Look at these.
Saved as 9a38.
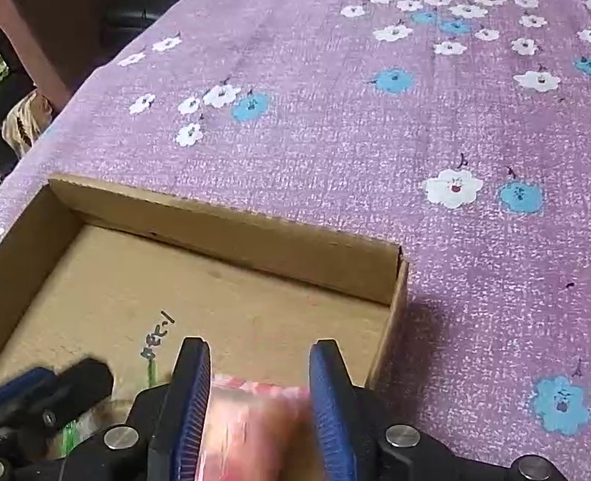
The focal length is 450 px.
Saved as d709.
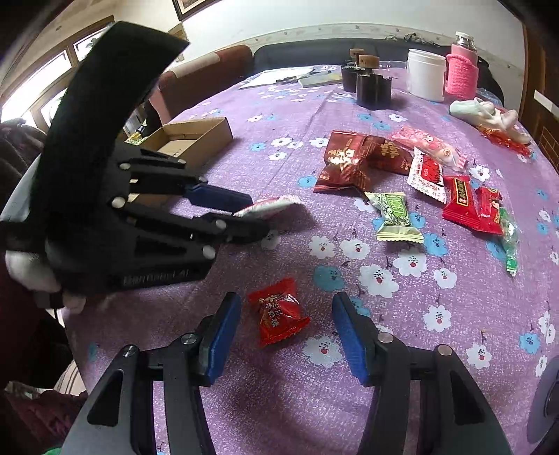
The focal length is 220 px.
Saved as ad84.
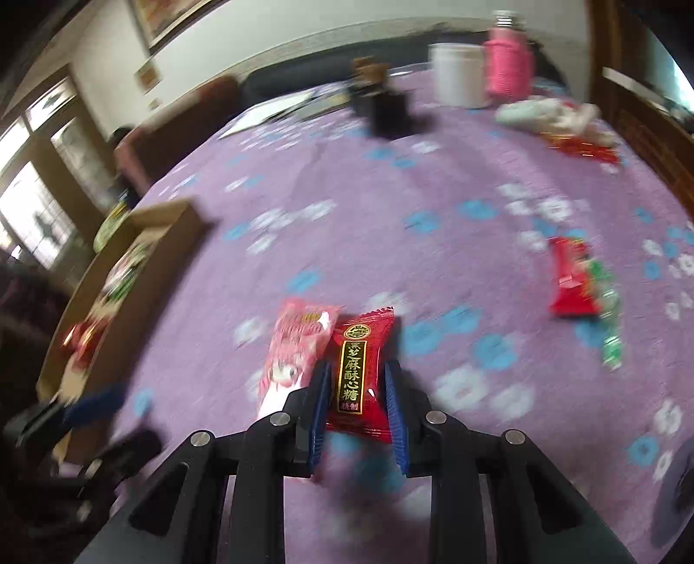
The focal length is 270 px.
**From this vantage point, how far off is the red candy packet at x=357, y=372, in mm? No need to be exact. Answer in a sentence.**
In this image, the depth of the red candy packet at x=357, y=372 is roughly 112 millimeters.

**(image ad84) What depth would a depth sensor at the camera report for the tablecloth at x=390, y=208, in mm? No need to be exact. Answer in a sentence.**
Seen from the camera, the tablecloth at x=390, y=208 lies at a depth of 194 millimeters.

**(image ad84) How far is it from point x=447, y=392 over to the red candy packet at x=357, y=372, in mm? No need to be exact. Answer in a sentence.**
In the real scene, point x=447, y=392 and the red candy packet at x=357, y=372 are separated by 45 millimeters, point to point.

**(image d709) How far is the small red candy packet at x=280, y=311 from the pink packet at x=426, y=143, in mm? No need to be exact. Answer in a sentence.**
In the real scene, the small red candy packet at x=280, y=311 and the pink packet at x=426, y=143 are separated by 221 millimeters, point to point.

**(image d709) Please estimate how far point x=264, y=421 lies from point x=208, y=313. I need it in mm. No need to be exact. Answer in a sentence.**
The actual distance between point x=264, y=421 and point x=208, y=313 is close to 80 millimeters.

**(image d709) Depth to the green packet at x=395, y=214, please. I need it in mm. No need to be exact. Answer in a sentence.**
The range from the camera to the green packet at x=395, y=214 is 127 millimeters.

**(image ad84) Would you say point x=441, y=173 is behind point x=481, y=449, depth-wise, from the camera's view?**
yep

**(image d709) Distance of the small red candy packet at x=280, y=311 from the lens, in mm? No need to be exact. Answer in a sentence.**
The camera is separated from the small red candy packet at x=280, y=311 by 111 millimeters.

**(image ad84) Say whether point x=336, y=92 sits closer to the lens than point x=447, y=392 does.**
nope

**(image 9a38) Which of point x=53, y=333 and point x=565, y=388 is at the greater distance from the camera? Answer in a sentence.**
Out of point x=53, y=333 and point x=565, y=388, the one further from the camera is point x=53, y=333.

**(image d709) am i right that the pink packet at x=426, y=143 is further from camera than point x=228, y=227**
yep

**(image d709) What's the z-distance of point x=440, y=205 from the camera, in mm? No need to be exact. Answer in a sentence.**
Point x=440, y=205 is at a depth of 148 millimeters.

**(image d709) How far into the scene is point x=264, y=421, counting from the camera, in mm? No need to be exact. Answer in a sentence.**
The depth of point x=264, y=421 is 87 millimeters.

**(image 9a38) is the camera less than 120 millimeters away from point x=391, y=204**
nope

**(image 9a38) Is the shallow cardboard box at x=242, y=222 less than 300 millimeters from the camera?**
yep

